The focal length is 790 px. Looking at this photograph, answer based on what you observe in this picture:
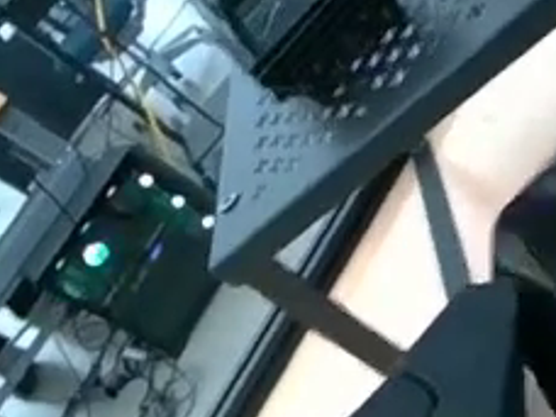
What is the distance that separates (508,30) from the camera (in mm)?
222

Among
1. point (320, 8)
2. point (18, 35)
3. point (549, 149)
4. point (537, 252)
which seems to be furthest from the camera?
point (18, 35)

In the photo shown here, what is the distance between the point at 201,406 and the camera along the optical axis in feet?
7.497

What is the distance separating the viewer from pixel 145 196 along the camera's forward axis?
253.5cm

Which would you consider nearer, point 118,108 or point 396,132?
point 396,132

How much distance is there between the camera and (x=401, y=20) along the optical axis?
276 millimetres

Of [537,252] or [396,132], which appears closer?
[537,252]

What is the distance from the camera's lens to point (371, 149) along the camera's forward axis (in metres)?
0.246

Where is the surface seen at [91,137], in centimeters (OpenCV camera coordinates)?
(-60.4, -24.2, 281.6)

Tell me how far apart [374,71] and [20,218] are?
8.038ft

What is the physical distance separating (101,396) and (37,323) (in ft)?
1.034

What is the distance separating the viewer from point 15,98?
2.783 meters

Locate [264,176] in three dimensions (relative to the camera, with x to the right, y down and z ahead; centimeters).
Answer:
(-0.3, -1.1, 28.5)

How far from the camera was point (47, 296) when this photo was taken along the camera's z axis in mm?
2559

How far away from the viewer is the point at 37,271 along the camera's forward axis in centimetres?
245.7

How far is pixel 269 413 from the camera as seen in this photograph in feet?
1.592

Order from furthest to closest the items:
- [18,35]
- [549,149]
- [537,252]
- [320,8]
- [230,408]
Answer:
[18,35], [230,408], [549,149], [320,8], [537,252]

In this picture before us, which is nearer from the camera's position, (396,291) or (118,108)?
(396,291)

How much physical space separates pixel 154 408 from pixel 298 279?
7.543 ft

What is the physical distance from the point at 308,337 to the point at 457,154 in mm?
146

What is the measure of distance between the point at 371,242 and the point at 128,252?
6.832ft

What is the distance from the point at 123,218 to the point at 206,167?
2.042 ft

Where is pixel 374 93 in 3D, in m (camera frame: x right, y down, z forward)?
(0.032, -0.038, 0.262)
